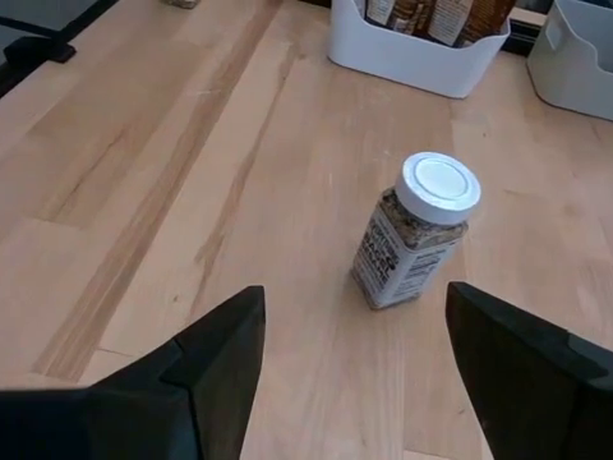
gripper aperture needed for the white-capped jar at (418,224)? 0.053 meters.
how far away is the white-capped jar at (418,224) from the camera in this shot 0.227 meters.
